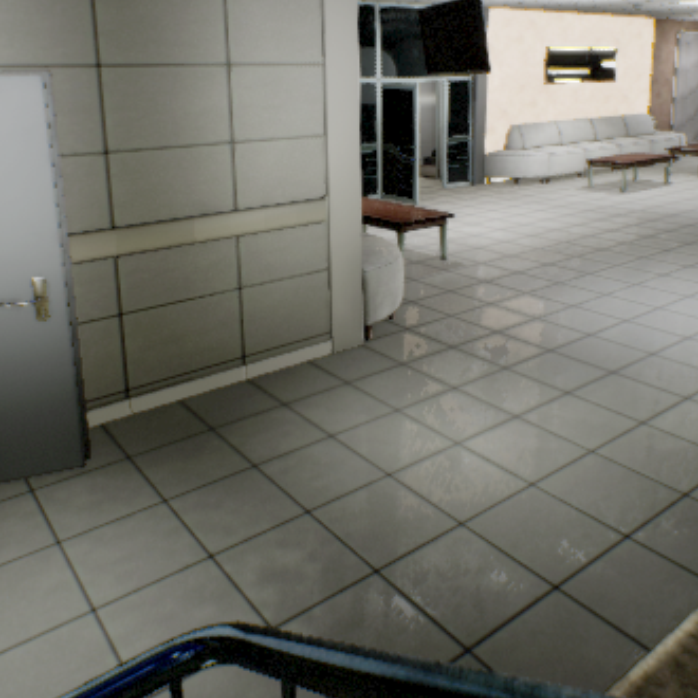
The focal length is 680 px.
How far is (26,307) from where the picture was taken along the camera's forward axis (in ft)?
10.8

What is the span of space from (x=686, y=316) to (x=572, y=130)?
9.28 metres

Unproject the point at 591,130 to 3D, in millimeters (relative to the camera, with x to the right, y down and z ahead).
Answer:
(5215, -4756, 14137)

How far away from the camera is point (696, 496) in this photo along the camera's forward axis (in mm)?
3475

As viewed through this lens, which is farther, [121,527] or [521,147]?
[521,147]

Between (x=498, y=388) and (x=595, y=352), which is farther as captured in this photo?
(x=595, y=352)

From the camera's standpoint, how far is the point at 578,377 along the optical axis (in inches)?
185

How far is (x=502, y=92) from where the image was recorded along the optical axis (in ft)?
41.2

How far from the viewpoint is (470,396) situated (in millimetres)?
4467

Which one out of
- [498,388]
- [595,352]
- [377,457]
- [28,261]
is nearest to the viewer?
[28,261]

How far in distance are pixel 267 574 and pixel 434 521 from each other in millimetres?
802

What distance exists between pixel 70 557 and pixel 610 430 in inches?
113

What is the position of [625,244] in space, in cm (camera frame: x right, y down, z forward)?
(330, -130, 815)

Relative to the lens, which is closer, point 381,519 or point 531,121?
point 381,519

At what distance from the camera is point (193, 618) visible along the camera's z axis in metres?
2.78

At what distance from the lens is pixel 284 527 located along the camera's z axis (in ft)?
10.7

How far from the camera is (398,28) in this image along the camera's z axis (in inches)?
422

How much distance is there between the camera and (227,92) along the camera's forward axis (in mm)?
4021

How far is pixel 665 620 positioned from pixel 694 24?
17.7 m

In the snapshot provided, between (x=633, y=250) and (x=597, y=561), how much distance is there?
567cm

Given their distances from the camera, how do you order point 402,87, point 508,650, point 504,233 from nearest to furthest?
1. point 508,650
2. point 504,233
3. point 402,87

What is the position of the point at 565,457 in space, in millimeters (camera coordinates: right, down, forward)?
(1139, 536, 3793)

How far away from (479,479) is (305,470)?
2.90 ft
